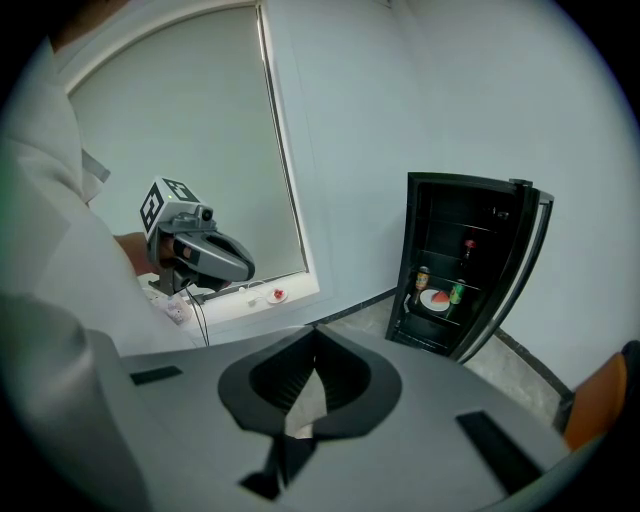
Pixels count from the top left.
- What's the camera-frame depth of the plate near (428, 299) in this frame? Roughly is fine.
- 66cm
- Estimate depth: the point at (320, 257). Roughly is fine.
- 89cm
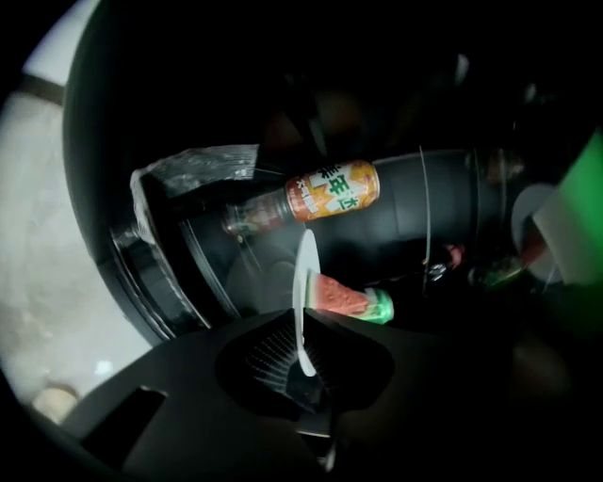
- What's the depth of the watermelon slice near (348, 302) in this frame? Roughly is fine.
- 15cm
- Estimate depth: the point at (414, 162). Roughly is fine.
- 21cm
